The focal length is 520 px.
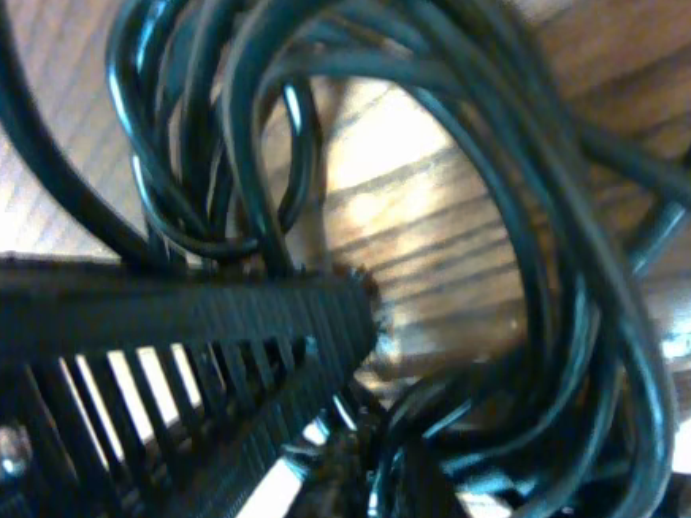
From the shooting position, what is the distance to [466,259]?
3.74 inches

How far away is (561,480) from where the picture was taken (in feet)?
0.270

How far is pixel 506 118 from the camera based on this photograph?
62mm

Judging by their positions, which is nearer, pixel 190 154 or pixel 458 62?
pixel 458 62

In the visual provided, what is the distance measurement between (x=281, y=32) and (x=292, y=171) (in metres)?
0.035

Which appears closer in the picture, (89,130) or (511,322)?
(511,322)

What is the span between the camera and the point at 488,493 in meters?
0.096

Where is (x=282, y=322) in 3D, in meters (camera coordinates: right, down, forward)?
(-0.011, 0.011, 0.093)

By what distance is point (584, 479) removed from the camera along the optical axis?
0.268 feet

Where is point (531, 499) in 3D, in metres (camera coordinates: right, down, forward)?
(0.033, 0.043, 0.088)

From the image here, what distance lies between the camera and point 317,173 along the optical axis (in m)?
0.105

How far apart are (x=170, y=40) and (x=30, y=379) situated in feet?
0.201

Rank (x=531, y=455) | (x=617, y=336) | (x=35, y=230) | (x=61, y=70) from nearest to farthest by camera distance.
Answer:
(x=617, y=336) → (x=531, y=455) → (x=61, y=70) → (x=35, y=230)

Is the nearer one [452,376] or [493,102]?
[493,102]

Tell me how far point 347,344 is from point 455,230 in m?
0.032

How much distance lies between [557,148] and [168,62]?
0.071 metres

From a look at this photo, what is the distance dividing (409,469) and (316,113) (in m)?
0.064

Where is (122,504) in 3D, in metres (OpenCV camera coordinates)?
(-0.032, 0.036, 0.077)

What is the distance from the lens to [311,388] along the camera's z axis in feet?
0.321

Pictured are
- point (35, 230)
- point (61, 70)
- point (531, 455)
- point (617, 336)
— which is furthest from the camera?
point (35, 230)

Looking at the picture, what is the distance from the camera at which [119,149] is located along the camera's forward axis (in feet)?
0.443

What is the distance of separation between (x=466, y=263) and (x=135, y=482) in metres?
0.065

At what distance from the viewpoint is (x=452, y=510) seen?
0.204 feet
